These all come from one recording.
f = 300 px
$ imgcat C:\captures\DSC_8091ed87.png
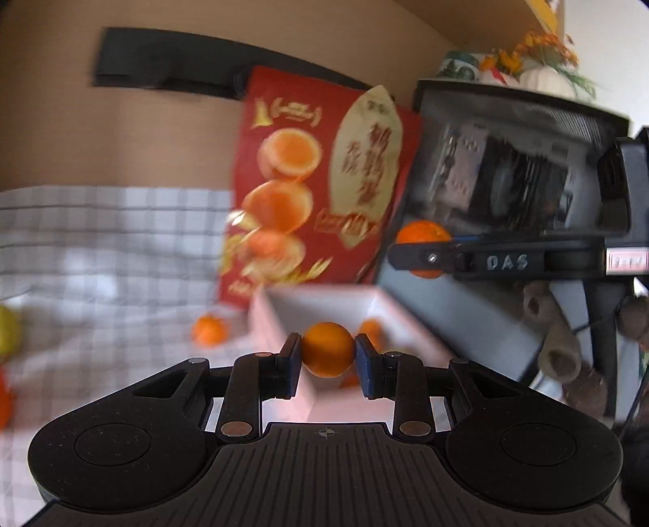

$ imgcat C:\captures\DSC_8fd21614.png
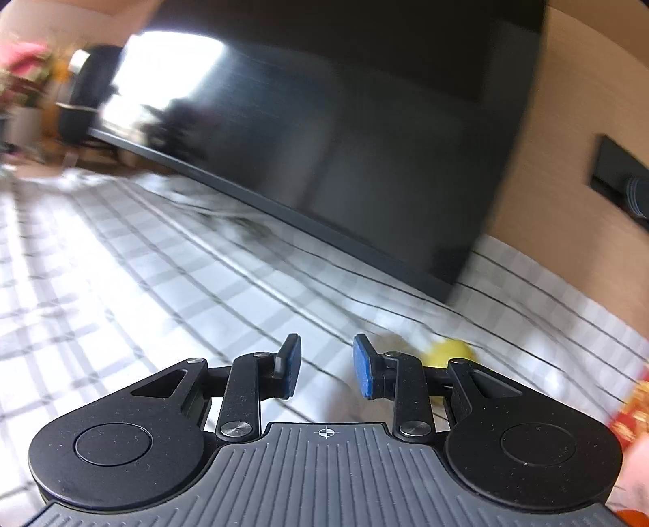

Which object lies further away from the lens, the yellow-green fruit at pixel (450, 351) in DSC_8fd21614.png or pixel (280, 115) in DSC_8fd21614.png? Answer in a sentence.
Measured from the camera, the farther of the yellow-green fruit at pixel (450, 351) in DSC_8fd21614.png and pixel (280, 115) in DSC_8fd21614.png is pixel (280, 115) in DSC_8fd21614.png.
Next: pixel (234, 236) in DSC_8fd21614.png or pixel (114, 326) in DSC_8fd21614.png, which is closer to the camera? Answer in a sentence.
Depth-wise, of pixel (234, 236) in DSC_8fd21614.png and pixel (114, 326) in DSC_8fd21614.png, the nearer is pixel (114, 326) in DSC_8fd21614.png.
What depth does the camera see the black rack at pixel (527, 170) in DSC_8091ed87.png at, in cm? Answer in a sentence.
The black rack at pixel (527, 170) in DSC_8091ed87.png sits 38.8 centimetres from the camera.
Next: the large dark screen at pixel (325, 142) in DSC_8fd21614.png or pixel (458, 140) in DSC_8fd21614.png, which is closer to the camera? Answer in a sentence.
Weighing the large dark screen at pixel (325, 142) in DSC_8fd21614.png against pixel (458, 140) in DSC_8fd21614.png for camera distance, the nearer is pixel (458, 140) in DSC_8fd21614.png.
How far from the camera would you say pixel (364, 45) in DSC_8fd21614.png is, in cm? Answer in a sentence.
Looking through the camera, pixel (364, 45) in DSC_8fd21614.png is about 27.7 centimetres away.
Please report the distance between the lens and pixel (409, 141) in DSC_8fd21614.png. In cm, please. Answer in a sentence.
Seen from the camera, pixel (409, 141) in DSC_8fd21614.png lies at a depth of 27.0 centimetres.
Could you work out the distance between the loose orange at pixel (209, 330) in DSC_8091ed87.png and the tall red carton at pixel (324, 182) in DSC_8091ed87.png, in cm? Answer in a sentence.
Going straight from the loose orange at pixel (209, 330) in DSC_8091ed87.png to the tall red carton at pixel (324, 182) in DSC_8091ed87.png covers 24.1 centimetres.
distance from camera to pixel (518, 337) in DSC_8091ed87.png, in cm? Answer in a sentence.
Along the camera's viewing axis, pixel (518, 337) in DSC_8091ed87.png is 32.9 centimetres out.
